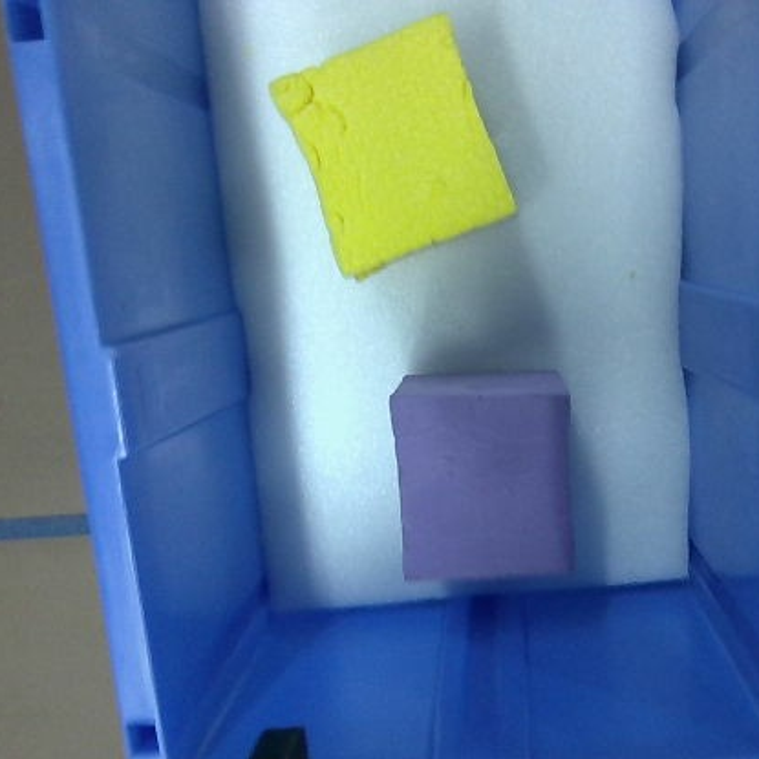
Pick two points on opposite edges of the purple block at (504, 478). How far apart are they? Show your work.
True size ≈ 5.6 cm
Edge pixels: (399, 480), (567, 477)
Apparent size = √((567 - 399)² + (480 - 477)²) = 168 px
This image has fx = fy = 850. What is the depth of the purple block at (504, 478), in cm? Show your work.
Distance from the camera = focal length × true size / apparent size = 850 × 5.6 / 168 = 28.3 cm
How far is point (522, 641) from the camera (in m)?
0.32
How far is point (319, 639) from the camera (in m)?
0.33
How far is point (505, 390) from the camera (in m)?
0.28
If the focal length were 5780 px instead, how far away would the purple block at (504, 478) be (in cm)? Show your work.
Distance from the camera = focal length × true size / apparent size = 5780 × 5.6 / 168 = 192.7 cm
